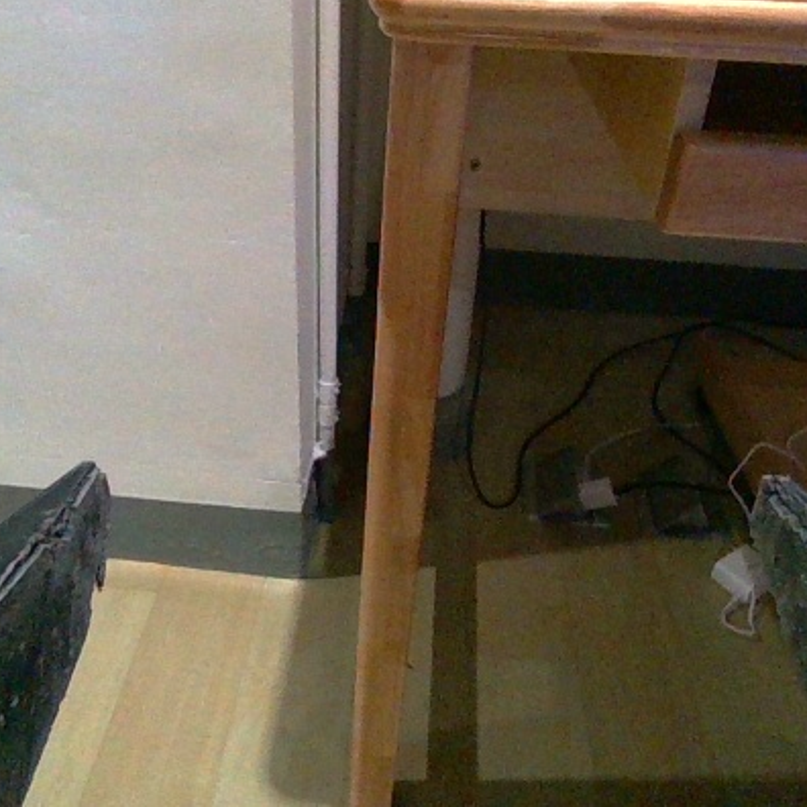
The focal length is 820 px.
gripper pushed 50 centimeters where it points... still short of the desk leg at pixel x=428, y=74? Yes or no?
Answer: No.
